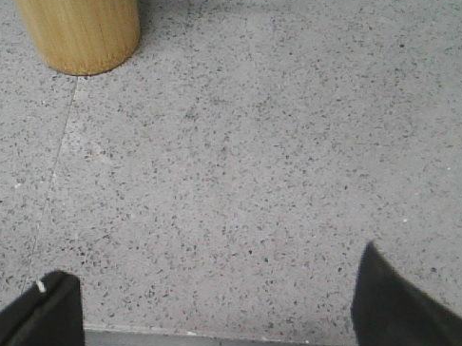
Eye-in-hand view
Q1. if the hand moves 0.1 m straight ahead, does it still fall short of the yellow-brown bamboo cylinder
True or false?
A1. True

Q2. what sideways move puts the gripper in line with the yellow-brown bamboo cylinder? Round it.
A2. Approximately 0.08 m to the left.

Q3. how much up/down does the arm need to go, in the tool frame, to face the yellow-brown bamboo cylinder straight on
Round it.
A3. Looks like 0.07 m up.

